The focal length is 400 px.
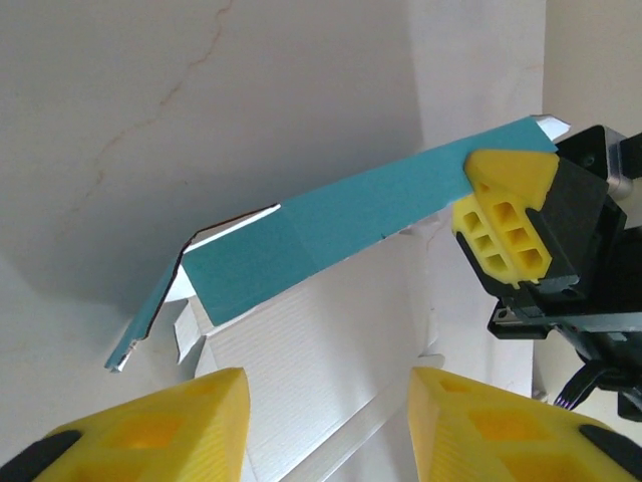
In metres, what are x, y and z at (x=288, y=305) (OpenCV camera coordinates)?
(-0.023, 0.046, 0.276)

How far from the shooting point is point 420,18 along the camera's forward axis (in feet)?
1.146

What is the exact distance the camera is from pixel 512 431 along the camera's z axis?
71 millimetres

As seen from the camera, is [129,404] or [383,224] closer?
[129,404]

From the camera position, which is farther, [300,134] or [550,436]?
[300,134]

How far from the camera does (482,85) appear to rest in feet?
1.400

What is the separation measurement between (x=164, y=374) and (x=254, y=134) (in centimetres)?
15.2

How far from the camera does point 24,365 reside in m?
0.180

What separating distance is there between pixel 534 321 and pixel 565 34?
549 millimetres

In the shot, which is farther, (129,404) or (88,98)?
(88,98)

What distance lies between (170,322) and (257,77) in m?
0.158

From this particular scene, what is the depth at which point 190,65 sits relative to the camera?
0.219 metres

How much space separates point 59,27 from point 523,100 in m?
0.497

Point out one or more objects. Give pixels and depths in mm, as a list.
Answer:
- paper box (331, 226): 141 mm

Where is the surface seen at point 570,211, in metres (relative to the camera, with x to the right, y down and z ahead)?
(0.109, -0.013, 0.171)

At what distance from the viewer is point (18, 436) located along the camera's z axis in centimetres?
18.0

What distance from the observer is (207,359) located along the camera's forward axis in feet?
0.781

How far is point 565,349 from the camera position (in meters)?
0.605
